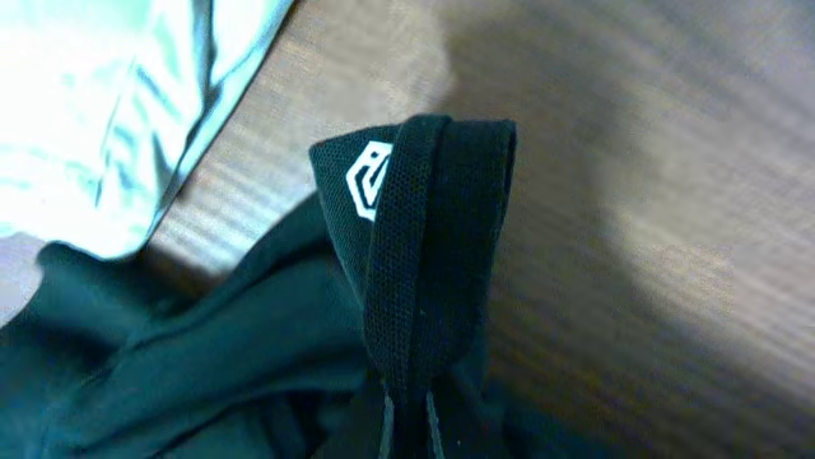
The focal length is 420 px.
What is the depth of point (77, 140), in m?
0.171
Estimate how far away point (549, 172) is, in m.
0.195
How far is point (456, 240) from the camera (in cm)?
8.4
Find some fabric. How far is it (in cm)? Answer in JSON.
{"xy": [129, 72], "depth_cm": 16.5}
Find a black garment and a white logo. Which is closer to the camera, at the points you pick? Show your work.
Black garment: pixel (148, 374), depth ≈ 20.6 cm
White logo: pixel (366, 172), depth ≈ 9.5 cm
Depths: 9.5 < 20.6
Closer to the camera: white logo
